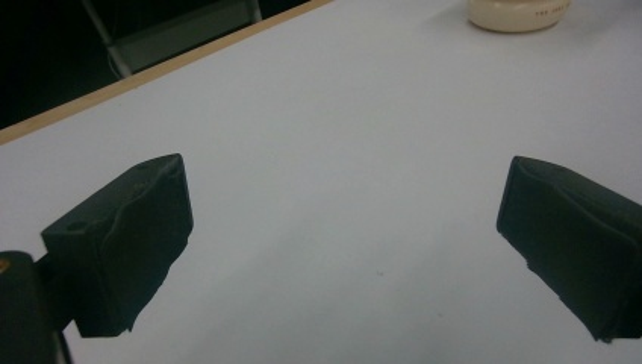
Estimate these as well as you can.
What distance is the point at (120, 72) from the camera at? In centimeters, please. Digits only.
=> 151.3
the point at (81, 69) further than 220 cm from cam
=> no
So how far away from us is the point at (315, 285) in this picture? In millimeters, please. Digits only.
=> 178
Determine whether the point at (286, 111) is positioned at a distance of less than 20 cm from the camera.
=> no
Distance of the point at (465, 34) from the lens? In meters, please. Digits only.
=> 0.378
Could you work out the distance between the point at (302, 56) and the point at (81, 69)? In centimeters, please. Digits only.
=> 164.4
